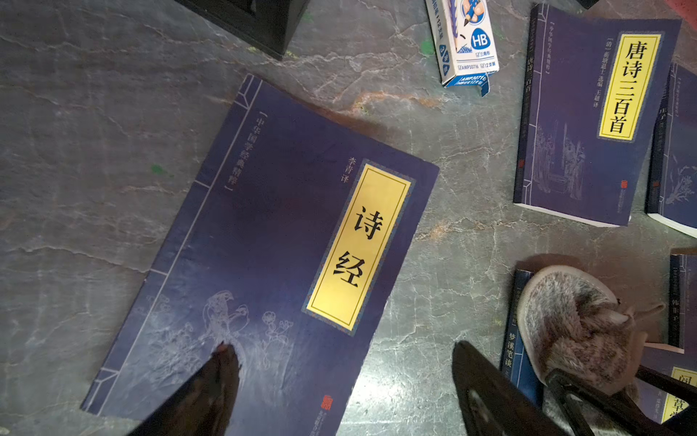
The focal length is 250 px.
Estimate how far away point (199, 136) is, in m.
0.148
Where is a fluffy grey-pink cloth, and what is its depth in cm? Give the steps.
Position in the image: (573, 321)
Opposite edges: (572, 374), (597, 278)
Apparent span = sqrt((597 - 572)^2 + (374 - 278)^2) = 99 px
Real span: about 9.0 cm
Depth = focal length * real span / apparent span = 250 * 9.0 / 99 = 22.7 cm
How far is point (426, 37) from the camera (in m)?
0.202
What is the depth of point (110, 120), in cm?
13.4
